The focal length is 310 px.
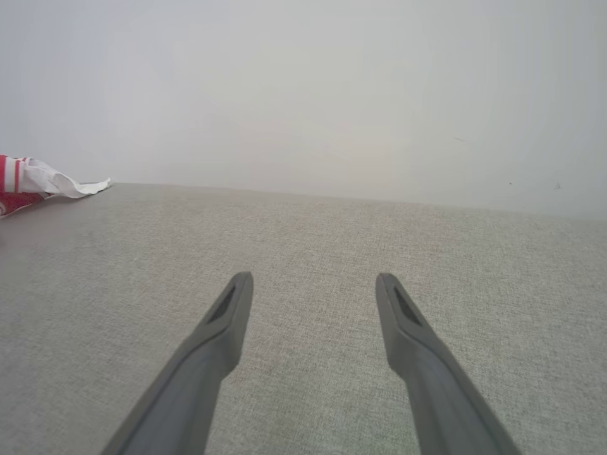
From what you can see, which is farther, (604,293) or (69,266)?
(69,266)

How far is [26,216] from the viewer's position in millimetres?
407

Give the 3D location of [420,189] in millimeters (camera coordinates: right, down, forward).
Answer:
(195, -62, 516)

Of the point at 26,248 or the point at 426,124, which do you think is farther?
the point at 426,124

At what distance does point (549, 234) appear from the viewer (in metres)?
0.263

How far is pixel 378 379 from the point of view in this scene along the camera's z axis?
16.4 centimetres

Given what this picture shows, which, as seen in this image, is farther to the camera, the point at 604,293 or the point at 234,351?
the point at 604,293

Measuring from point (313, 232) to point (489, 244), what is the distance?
0.147 m

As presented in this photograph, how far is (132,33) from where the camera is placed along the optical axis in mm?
500

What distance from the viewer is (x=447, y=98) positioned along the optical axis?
1.429ft

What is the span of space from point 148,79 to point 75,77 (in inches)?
6.43

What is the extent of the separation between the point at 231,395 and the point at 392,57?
446 mm

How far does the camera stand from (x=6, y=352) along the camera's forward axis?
208mm

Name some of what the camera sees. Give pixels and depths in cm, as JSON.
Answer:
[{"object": "plain pale wall", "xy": [310, 95], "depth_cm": 48.3}]

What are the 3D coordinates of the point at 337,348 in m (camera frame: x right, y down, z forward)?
(0.020, 0.070, 0.181)

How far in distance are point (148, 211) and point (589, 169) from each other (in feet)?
1.948

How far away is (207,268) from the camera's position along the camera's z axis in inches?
10.12

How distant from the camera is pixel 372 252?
0.254 metres
